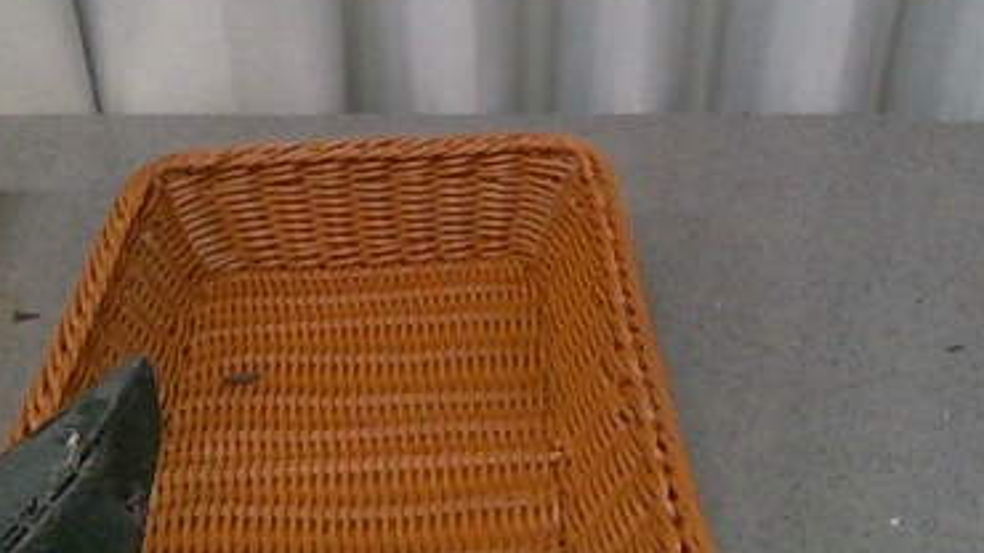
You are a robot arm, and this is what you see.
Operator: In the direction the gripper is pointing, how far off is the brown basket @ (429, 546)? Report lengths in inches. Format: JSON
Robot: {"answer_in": 7.8}
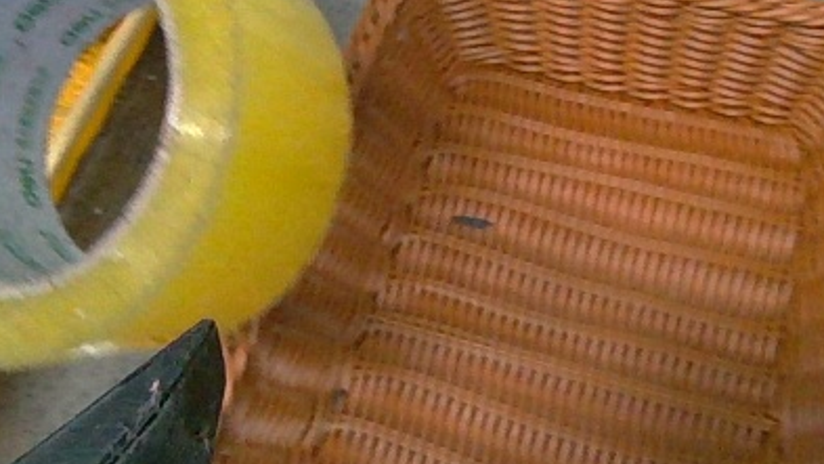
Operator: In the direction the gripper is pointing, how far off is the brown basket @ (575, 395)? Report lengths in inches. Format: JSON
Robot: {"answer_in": 6.6}
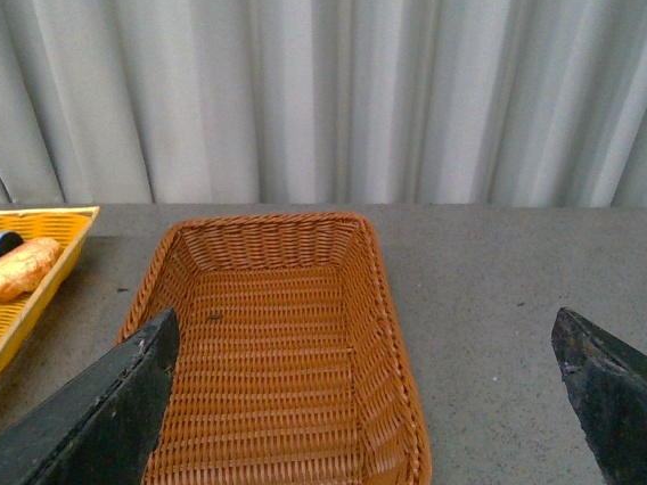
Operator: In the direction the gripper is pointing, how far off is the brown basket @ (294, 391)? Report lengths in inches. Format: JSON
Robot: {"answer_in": 7.7}
